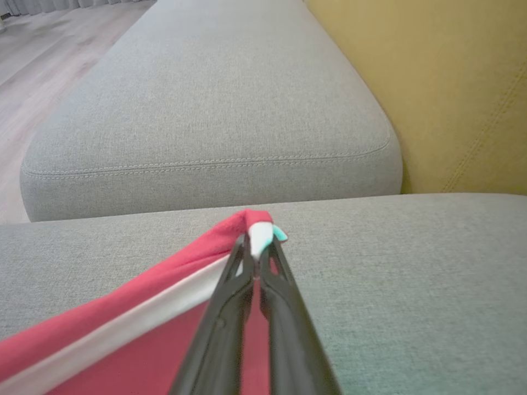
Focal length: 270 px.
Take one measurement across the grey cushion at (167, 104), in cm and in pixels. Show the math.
True size ≈ 49.8 cm
Opposite edges: (53, 113), (368, 90)
Apparent size = √((368 - 53)² + (113 - 90)²) = 316 px
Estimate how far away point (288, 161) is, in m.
0.352
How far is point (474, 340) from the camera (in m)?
0.153
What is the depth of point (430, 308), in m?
0.167
